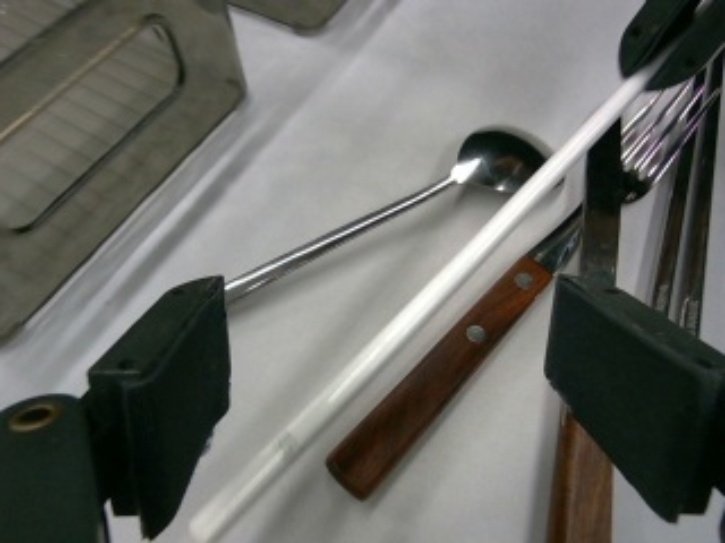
Input: Which side of the photo, bottom or top, should a crop start from so that the wooden-handled knife at pixel [438, 374] disappears before the long spoon at pixel [381, 213]?
Output: Bottom.
Input: If the photo is revealed on screen with an upward wipe, which of the wooden-handled knife at pixel [438, 374] or the long spoon at pixel [381, 213] shows up first?
Output: The wooden-handled knife.
